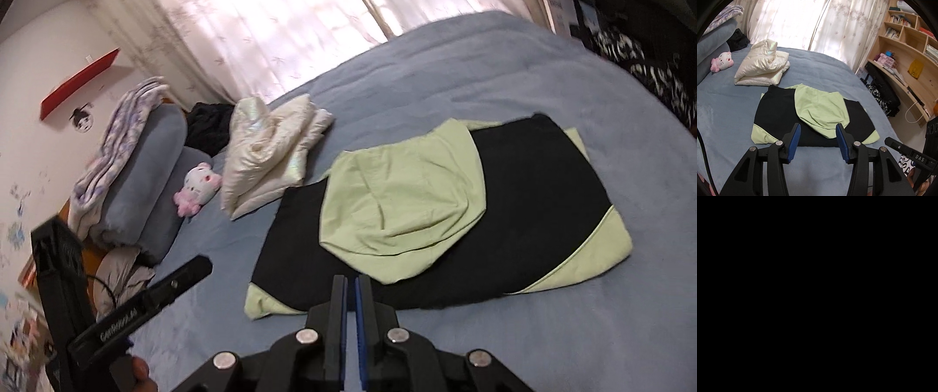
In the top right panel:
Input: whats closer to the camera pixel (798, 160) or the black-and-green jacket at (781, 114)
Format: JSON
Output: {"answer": "pixel (798, 160)"}
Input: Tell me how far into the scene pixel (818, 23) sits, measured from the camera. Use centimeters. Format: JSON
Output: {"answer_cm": 95.0}
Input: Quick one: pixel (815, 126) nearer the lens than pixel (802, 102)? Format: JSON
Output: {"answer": true}
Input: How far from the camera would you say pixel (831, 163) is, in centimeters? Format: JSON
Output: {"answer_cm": 26.3}
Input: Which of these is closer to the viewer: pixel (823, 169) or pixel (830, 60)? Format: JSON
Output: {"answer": "pixel (823, 169)"}
